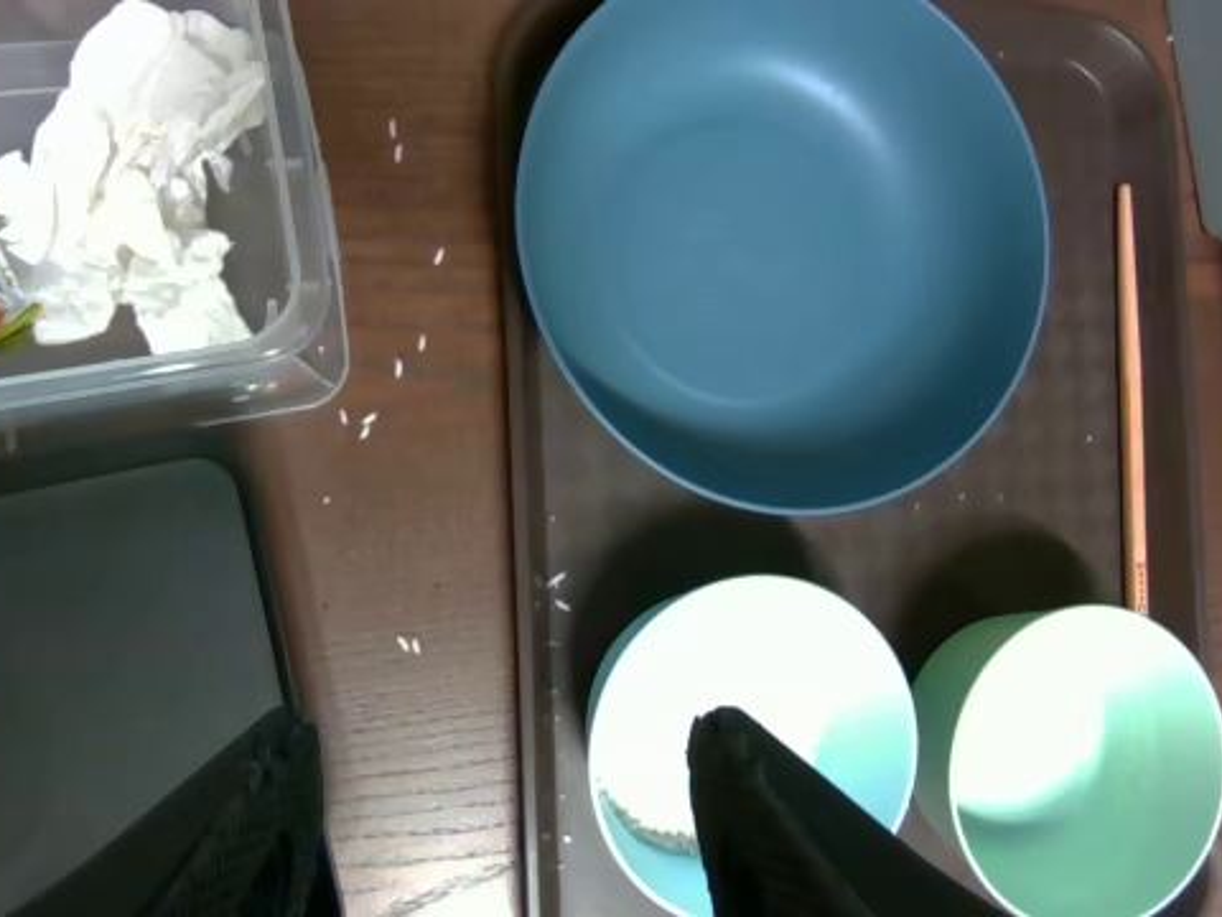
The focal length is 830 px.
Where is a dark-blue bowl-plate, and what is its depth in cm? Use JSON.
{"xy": [785, 207], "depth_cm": 33.5}
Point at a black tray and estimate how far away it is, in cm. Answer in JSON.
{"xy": [994, 543], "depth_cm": 34.9}
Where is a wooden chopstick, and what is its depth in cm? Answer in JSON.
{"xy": [1131, 360], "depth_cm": 35.8}
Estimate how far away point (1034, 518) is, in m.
0.352
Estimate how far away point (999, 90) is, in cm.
29.7
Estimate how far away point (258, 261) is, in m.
0.294
